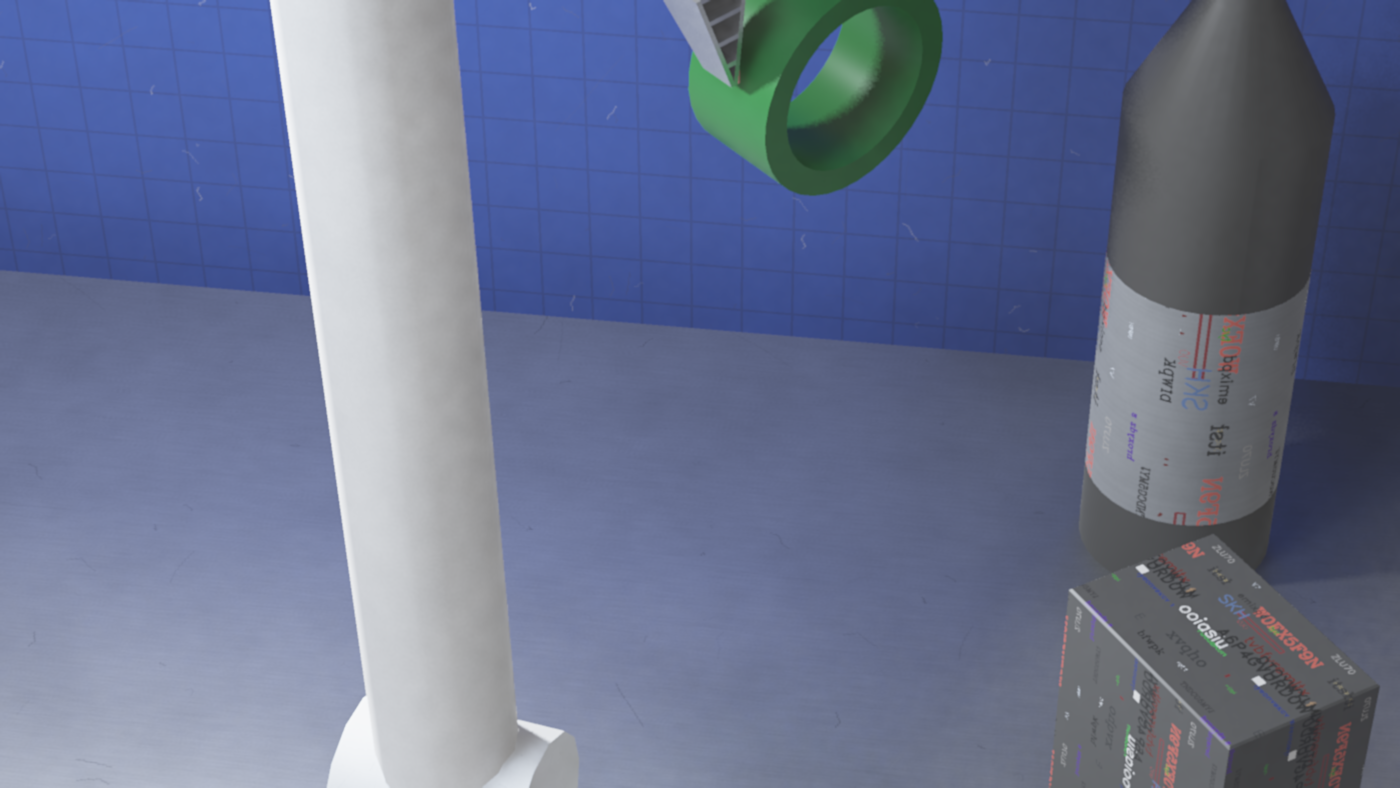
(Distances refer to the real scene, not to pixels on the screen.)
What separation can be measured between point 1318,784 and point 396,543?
0.36 meters

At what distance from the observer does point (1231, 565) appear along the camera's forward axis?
0.99m

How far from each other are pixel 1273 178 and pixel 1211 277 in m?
0.05

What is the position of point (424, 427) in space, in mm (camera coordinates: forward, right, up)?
(754, -76, -9)

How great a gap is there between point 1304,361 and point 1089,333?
4.44 inches

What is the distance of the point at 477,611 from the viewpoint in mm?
806

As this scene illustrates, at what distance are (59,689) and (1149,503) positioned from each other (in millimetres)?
489

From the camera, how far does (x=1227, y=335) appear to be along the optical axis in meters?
1.16

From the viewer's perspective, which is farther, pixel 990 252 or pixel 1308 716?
pixel 990 252

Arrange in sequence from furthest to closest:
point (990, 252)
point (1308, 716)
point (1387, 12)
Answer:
point (990, 252) > point (1387, 12) > point (1308, 716)

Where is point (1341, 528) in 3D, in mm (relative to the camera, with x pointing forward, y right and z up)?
(1285, 301, -63)

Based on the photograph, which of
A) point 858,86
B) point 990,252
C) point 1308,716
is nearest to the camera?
point 1308,716

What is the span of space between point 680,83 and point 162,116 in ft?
0.92

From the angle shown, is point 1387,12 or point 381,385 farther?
point 1387,12

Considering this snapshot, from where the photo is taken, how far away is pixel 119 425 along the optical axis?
1.35 m

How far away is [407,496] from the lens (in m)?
0.77

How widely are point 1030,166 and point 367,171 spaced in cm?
73.9

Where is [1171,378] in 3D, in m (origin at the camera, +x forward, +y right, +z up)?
(1.180, 0.203, 0.007)

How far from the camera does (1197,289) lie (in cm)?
115.0

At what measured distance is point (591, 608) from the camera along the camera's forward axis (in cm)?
124.2

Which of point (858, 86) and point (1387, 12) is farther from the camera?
point (1387, 12)

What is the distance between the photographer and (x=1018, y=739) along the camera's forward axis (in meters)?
1.17

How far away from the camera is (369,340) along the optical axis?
0.73 meters
